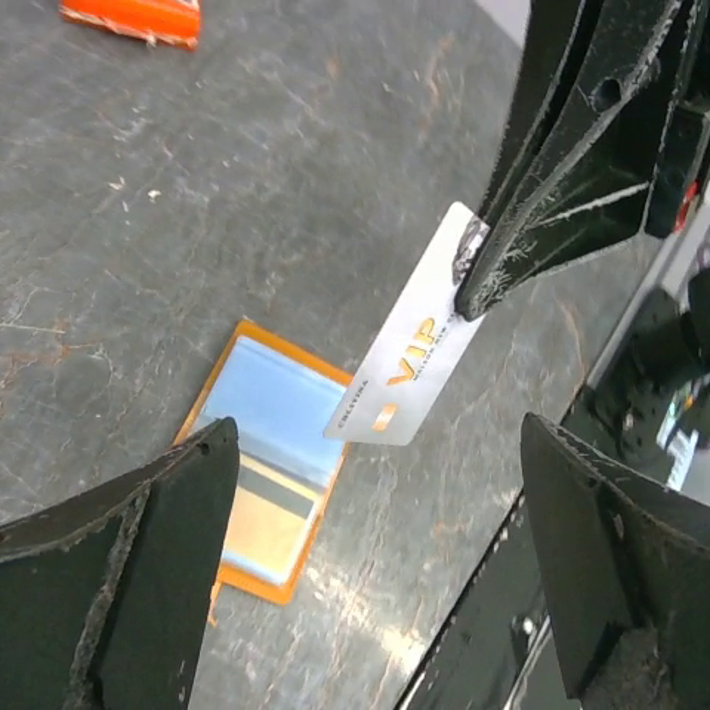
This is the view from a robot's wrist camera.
### What's the spacing between the jaw tips and the white credit card seen at (422, 340)?
0.057 meters

